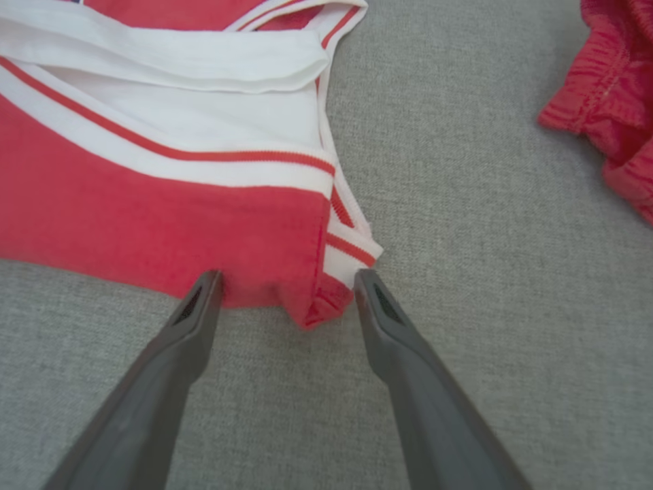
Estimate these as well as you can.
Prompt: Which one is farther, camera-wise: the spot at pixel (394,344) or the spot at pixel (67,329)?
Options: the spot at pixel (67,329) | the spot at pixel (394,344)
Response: the spot at pixel (67,329)

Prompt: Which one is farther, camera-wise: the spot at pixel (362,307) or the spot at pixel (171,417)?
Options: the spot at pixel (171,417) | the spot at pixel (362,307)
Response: the spot at pixel (362,307)

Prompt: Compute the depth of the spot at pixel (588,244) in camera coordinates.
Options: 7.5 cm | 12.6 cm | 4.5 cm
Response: 12.6 cm

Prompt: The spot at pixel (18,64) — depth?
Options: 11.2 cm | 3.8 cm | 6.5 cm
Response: 11.2 cm

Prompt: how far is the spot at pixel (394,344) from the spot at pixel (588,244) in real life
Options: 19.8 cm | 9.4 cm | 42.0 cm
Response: 9.4 cm

